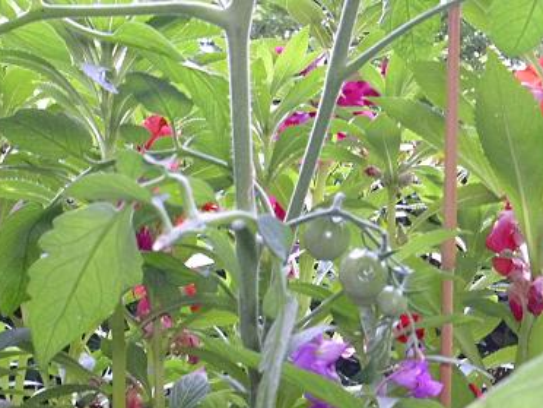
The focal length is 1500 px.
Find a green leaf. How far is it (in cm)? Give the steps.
Position in the image: (517, 145)
Edge pixels: (494, 5), (534, 244)
Size in the image = √((534 − 494)² + (244 − 5)²) = 242 px
Actual size ≈ 17.4 cm
Distance = focal length × actual size / size in the image = 1500 × 17.4 / 242 = 107.9 cm
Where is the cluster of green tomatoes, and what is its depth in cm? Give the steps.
Position in the image: (353, 265)
Edge pixels: (308, 221), (402, 313)
Size in the image = √((402 − 308)² + (313 − 221)²) = 132 px
Actual size ≈ 7.1 cm
Distance = focal length × actual size / size in the image = 1500 × 7.1 / 132 = 80.7 cm
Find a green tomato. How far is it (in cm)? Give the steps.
Position in the image: (362, 275)
Edge pixels: (359, 249), (367, 304)
Size in the image = √((367 − 359)² + (304 − 249)²) = 56 px
Actual size ≈ 3.0 cm
Distance = focal length × actual size / size in the image = 1500 × 3.0 / 56 = 80.4 cm
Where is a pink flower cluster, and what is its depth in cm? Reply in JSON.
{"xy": [520, 263], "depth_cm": 115.7}
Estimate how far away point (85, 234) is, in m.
0.809
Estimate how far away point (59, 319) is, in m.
0.887
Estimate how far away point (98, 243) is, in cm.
81.6
